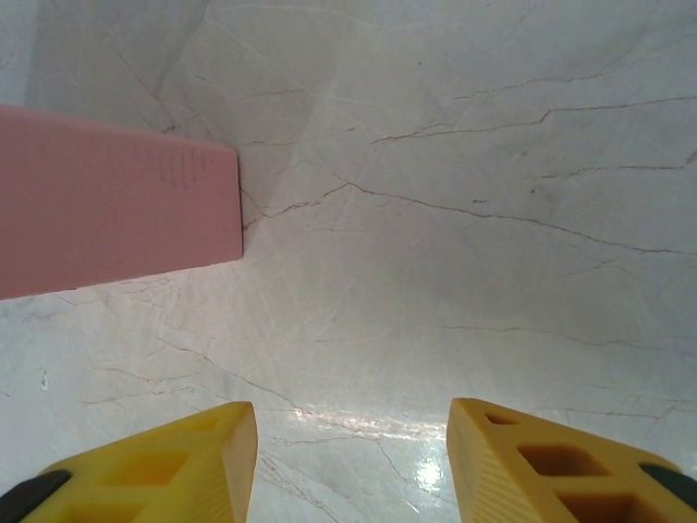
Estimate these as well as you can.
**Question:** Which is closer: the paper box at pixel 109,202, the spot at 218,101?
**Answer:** The paper box at pixel 109,202

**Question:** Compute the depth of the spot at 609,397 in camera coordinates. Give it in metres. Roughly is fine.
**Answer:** 0.11 metres

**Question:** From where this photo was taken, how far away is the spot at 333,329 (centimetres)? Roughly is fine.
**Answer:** 15 centimetres

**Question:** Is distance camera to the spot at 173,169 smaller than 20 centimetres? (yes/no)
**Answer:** Yes

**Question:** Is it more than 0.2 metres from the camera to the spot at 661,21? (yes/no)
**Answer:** No

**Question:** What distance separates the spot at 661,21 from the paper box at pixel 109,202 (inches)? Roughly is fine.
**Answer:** 6 inches

